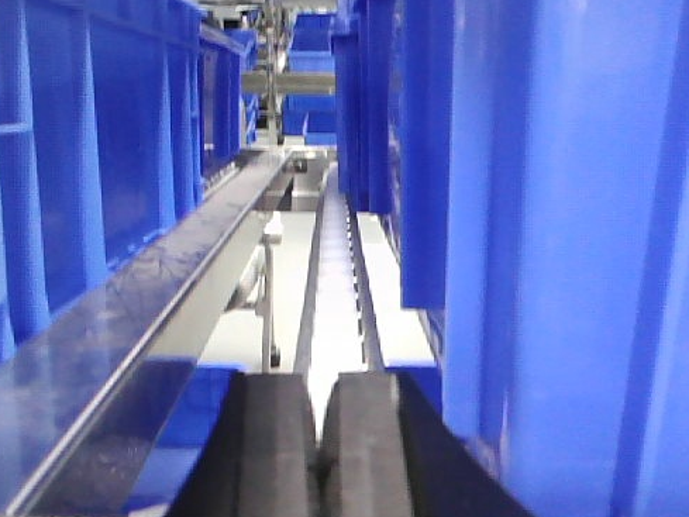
Input: The blue boxes @ column 10, row 130 and the steel shelf rail @ column 137, row 357: which of them is farther from the lens?
Output: The farther one is the steel shelf rail.
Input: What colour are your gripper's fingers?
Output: They are dark grey to black.
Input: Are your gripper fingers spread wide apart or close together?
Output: They are close together, with almost no gap between them.
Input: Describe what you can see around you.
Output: I am looking down a narrow aisle with large blue plastic bins on both sides. Shiny metal rails run away from me into the distance, where there are more blue bins and some metal framework. My own dark gripper fingers are at the bottom of the view.
Input: From the camera's point of view, is pixel column 443, row 438 more than 40mm away? Reply YES or NO.
Output: YES
